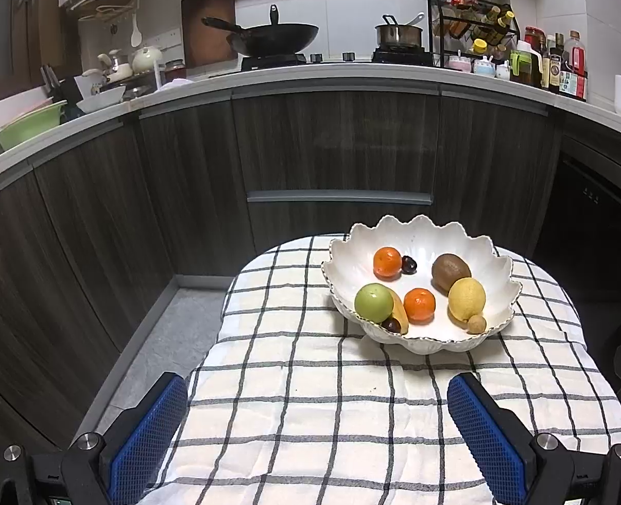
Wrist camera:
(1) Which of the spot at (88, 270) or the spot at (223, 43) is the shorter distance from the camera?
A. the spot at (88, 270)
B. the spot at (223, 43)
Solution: A
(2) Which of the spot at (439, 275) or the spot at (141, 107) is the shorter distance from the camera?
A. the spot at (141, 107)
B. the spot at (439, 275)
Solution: B
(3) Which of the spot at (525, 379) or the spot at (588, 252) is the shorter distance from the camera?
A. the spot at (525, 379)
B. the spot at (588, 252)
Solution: A
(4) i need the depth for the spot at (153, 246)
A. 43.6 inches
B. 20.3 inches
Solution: A
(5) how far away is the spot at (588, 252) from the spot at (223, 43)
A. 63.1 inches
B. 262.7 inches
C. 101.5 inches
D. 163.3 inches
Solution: A
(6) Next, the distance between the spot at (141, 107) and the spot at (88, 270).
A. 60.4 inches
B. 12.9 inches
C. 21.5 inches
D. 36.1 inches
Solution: C
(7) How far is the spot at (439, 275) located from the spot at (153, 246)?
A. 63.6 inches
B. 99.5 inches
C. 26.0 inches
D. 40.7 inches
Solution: D
